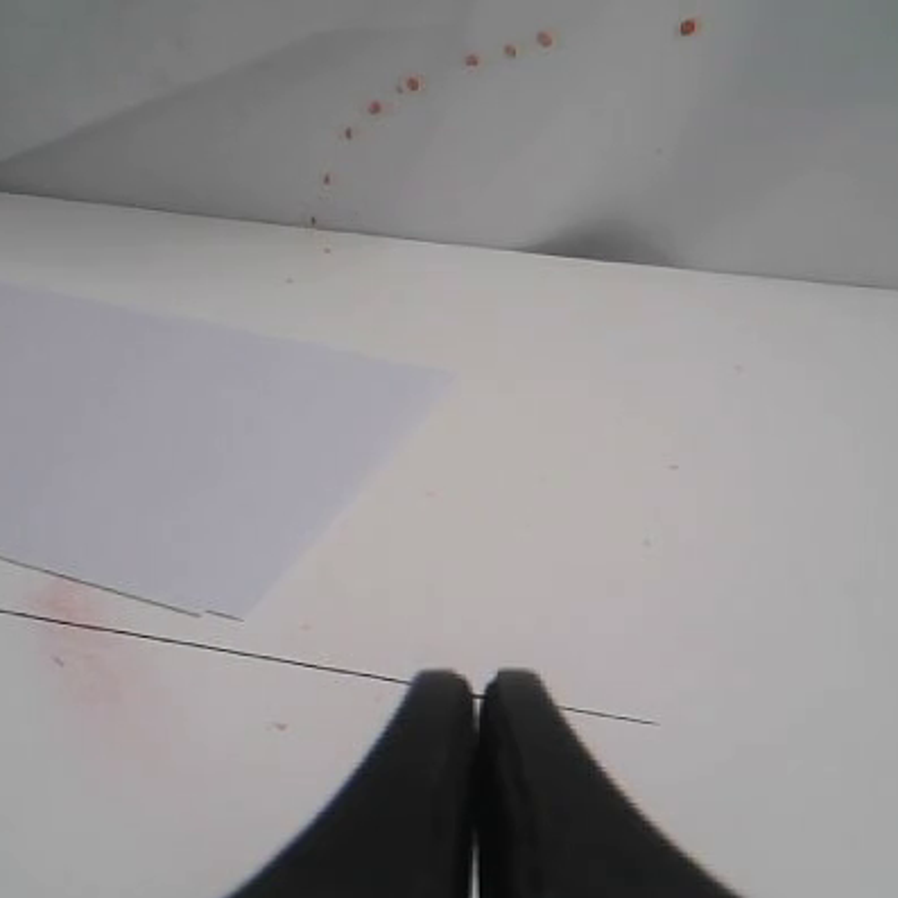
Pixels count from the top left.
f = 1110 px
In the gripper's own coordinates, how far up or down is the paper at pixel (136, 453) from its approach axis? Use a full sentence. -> The up/down offset of the paper at pixel (136, 453) from the tool axis, in the tool frame, is 8.1 cm down.
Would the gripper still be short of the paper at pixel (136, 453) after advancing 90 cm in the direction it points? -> nope
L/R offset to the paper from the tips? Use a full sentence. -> Seen from the wrist camera, the paper is offset from the fingertips by 14.1 cm left.
